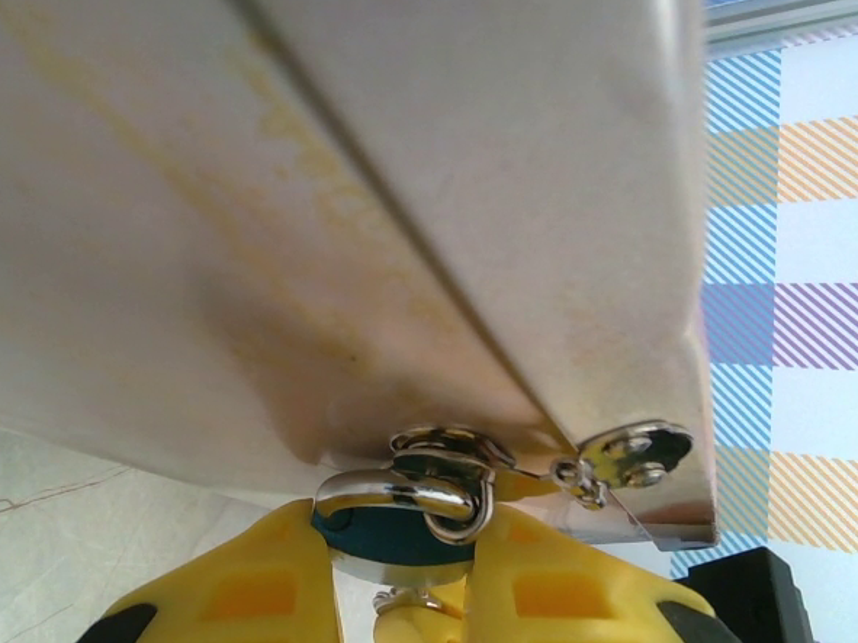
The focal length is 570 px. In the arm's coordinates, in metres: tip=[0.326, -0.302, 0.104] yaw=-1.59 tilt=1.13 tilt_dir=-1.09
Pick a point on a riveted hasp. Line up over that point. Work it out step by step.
Riveted hasp: pixel (635, 452)
Going straight down, the gripper lands at: (84, 477)
Offset right in the image ≈ 0.007 m
Offset up in the image ≈ 0.016 m
Image right, in the arm's axes = (cos(yaw), sin(yaw)) = (cos(-1.59), sin(-1.59)) = (-0.019, -1.000)
Image up, in the arm's axes = (-sin(yaw), cos(yaw)) = (1.000, -0.019)
Move = offset right * image right + offset up * image up = 0.007 * (-0.019, -1.000) + 0.016 * (1.000, -0.019) = (0.016, -0.007) m
Goal = tip + move = (0.326, -0.302) + (0.016, -0.007) = (0.342, -0.309) m
Distance to move = sqrt(0.016^2 + (-0.007)^2) = 0.017 m
Lined up before moving (within 0.02 m)? 0.017 < 0.02, so yes
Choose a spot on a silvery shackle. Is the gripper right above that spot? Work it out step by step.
Silvery shackle: pixel (413, 486)
Going straight down, the gripper lands at: (84, 477)
Offset right in the image ≈ -0.014 m (as if seen from straight overhead; perspective puts the point's pixel right of the landing spot)
Offset up in the image ≈ 0.014 m
Image right, in the arm's axes = (cos(yaw), sin(yaw)) = (cos(-1.59), sin(-1.59)) = (-0.019, -1.000)
Image up, in the arm's axes = (-sin(yaw), cos(yaw)) = (1.000, -0.019)
Move = offset right * image right + offset up * image up = -0.014 * (-0.019, -1.000) + 0.014 * (1.000, -0.019) = (0.014, 0.014) m
Goal = tip + move = (0.326, -0.302) + (0.014, 0.014) = (0.340, -0.288) m
Distance to move = sqrt(0.014^2 + 0.014^2) = 0.01980 m
Lined up (within 0.02 m)? 0.01980 < 0.02, so yes
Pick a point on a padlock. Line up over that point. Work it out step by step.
Padlock: pixel (379, 534)
Going straight down, the gripper lands at: (84, 477)
Offset right in the image ≈ -0.013 m (as if seen from straight overhead; perspective puts the point's pixel right of the landing spot)
Offset up in the image ≈ 0.006 m (as if seen from straight overhead; perspective puts the point's pixel below the landing spot)
Image right, in the arm's axes = (cos(yaw), sin(yaw)) = (cos(-1.59), sin(-1.59)) = (-0.019, -1.000)
Image up, in the arm's axes = (-sin(yaw), cos(yaw)) = (1.000, -0.019)
Move = offset right * image right + offset up * image up = -0.013 * (-0.019, -1.000) + 0.006 * (1.000, -0.019) = (0.006, 0.013) m
Goal = tip + move = (0.326, -0.302) + (0.006, 0.013) = (0.332, -0.289) m
Distance to move = sqrt(0.006^2 + 0.013^2) = 0.014 m
Lined up before moving (within 0.02 m)? 0.014 < 0.02, so yes
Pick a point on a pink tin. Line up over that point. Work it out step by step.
Pink tin: pixel (379, 195)
Going straight down, the gripper lands at: (84, 477)
Offset right in the image ≈ -0.038 m (as if seen from straight overhead; perspective puts the point's pixel right of the landing spot)
Offset up in the image ≈ 0.046 m
Image right, in the arm's axes = (cos(yaw), sin(yaw)) = (cos(-1.59), sin(-1.59)) = (-0.019, -1.000)
Image up, in the arm's axes = (-sin(yaw), cos(yaw)) = (1.000, -0.019)
Move = offset right * image right + offset up * image up = -0.038 * (-0.019, -1.000) + 0.046 * (1.000, -0.019) = (0.047, 0.037) m
Goal = tip + move = (0.326, -0.302) + (0.047, 0.037) = (0.373, -0.265) m
Distance to move = sqrt(0.047^2 + 0.037^2) = 0.060 m
Lined up before moving (within 0.02 m)? 0.060 >= 0.02, so no
